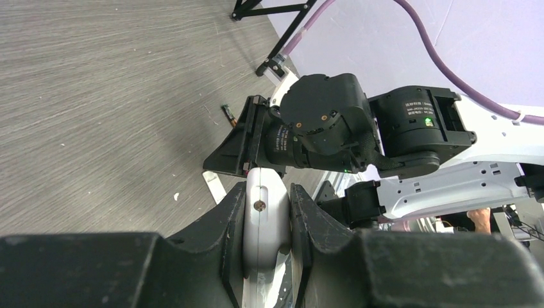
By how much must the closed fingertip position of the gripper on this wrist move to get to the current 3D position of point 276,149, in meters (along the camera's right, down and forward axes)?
(0.008, -0.025, 0.171)

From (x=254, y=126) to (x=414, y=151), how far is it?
177 mm

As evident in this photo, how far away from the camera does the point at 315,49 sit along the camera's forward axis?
2.376 feet

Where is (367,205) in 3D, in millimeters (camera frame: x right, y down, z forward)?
(171, 90, 494)

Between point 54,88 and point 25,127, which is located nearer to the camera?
point 25,127

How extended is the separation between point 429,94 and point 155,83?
332mm

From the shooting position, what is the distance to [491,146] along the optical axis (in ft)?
0.860

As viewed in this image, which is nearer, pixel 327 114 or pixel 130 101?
pixel 327 114

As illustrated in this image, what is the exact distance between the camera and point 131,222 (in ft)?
0.972

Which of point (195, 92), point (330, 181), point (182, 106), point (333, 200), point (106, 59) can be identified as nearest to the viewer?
point (106, 59)

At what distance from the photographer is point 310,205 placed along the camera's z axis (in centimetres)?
10.8

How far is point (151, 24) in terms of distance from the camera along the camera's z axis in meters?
0.403

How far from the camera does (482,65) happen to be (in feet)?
1.986

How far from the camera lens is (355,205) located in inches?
20.06

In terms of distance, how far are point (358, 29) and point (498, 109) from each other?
47.1 cm

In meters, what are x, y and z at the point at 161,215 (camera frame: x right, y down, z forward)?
(-0.130, 0.072, 0.325)

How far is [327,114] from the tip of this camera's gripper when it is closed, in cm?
9.9

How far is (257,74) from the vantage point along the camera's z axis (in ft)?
1.905

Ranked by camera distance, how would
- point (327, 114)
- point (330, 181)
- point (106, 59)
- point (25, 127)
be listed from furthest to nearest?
point (330, 181) > point (106, 59) > point (25, 127) > point (327, 114)

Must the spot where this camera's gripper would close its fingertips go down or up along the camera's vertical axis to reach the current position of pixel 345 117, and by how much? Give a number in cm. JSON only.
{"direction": "up", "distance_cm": 4.9}

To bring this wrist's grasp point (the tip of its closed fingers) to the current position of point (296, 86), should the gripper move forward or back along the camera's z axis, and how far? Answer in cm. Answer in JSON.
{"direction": "forward", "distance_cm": 9.4}

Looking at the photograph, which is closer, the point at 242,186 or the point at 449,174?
the point at 242,186

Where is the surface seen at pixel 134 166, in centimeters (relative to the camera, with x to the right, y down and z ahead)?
(-15.8, 1.4, 31.8)

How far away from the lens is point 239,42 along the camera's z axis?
56.6cm

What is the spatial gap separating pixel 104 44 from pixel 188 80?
0.119 meters

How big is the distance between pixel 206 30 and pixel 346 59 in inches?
14.72

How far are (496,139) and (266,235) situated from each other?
268 millimetres
